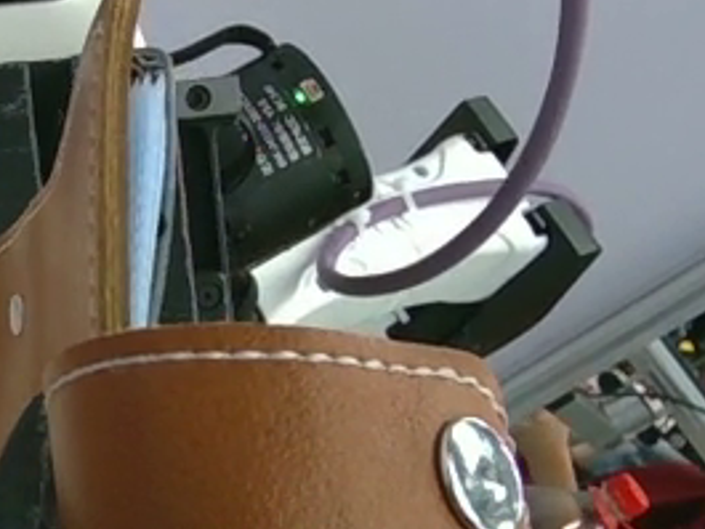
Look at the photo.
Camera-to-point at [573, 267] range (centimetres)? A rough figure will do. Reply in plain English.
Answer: Measured from the camera, the point at [573, 267] is 54 centimetres away.
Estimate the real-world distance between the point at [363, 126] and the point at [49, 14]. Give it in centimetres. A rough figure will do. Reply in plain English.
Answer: From the point at [363, 126] to the point at [49, 14] it is 61 centimetres.
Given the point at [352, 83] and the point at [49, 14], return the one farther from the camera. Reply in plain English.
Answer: Of the point at [352, 83] and the point at [49, 14], the one with the larger depth is the point at [352, 83].
